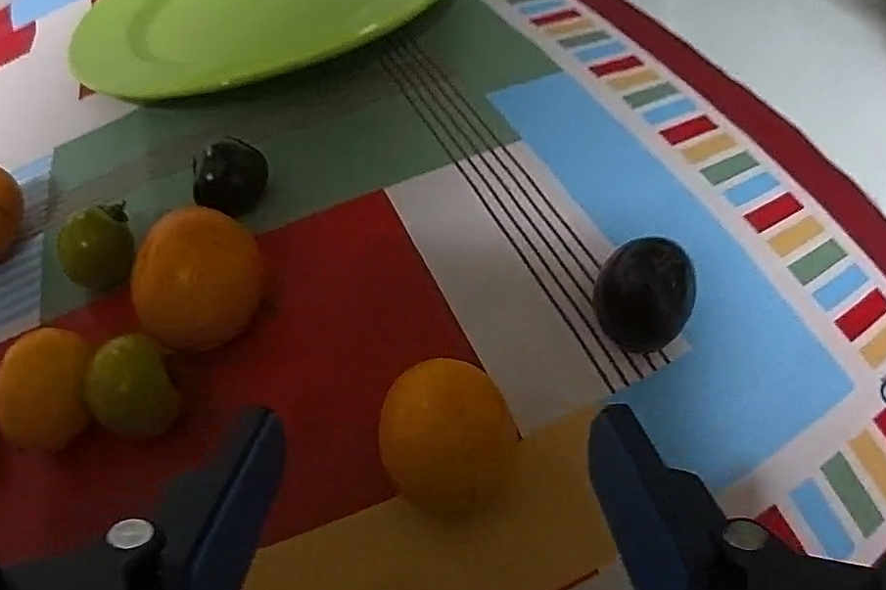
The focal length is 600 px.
Shifting the small orange seen at 446,434 which way, right or left in the camera view, would widen the horizontal gap between it and the dark plum?
A) right
B) left
=> B
After turning the printed photo 180 degrees, which side of the small orange seen at 446,434 is the dark plum on, right or left?
A) left
B) right
=> A
